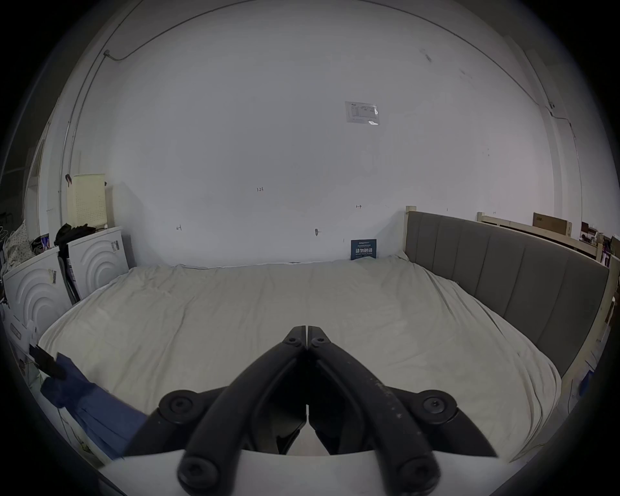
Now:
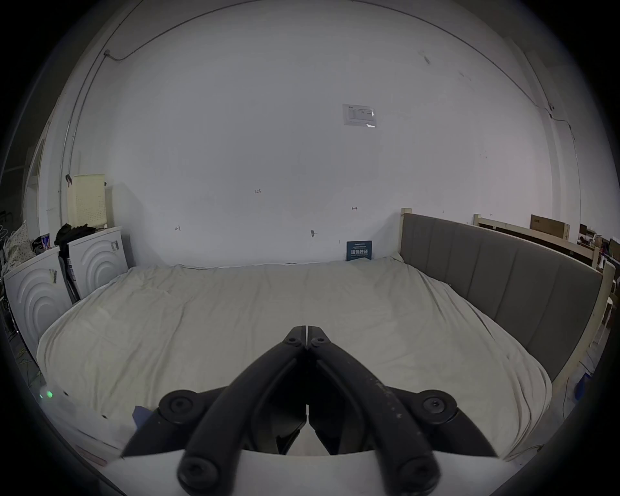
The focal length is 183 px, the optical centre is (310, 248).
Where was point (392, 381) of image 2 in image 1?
[404, 382]
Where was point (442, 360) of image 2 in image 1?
[453, 359]
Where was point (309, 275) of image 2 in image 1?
[313, 275]
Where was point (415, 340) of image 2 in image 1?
[425, 339]
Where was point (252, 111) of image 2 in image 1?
[254, 109]
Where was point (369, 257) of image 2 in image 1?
[374, 255]
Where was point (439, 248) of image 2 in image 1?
[446, 245]
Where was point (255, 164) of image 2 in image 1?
[258, 162]
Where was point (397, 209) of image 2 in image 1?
[401, 207]
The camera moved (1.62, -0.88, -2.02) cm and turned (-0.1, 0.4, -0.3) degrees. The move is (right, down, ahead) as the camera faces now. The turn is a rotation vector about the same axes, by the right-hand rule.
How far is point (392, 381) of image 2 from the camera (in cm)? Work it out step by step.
In image 1: (404, 382)
Lens distortion: too large to triangulate
Depth ≈ 31.9 cm
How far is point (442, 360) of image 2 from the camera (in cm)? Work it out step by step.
In image 1: (453, 359)
Lens distortion: too large to triangulate
Depth ≈ 33.3 cm
